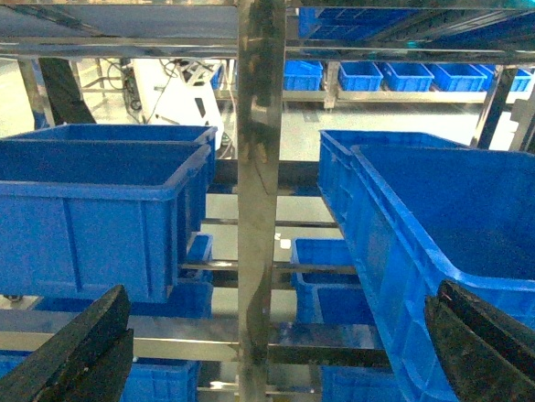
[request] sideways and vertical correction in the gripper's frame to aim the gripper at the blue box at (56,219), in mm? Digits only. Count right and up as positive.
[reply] -254, -184
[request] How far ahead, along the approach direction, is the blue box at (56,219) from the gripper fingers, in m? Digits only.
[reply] 0.323
